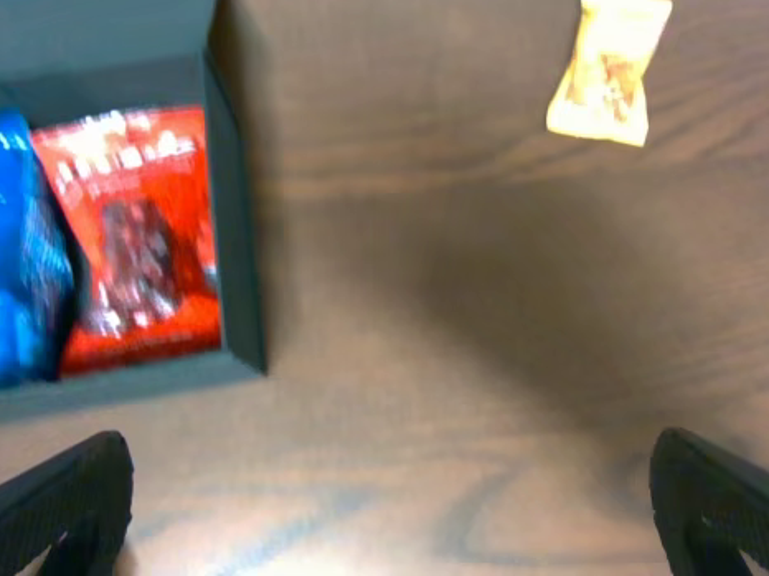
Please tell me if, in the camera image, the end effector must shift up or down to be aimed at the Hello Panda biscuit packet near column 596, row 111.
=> up
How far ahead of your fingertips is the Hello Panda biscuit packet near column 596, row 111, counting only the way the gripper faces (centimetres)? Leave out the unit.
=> 31.3
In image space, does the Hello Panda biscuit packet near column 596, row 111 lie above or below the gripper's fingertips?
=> above
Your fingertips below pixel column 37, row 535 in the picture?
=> no
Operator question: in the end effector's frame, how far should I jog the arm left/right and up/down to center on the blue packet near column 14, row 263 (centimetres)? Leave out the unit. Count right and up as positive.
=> -21.0, -4.6
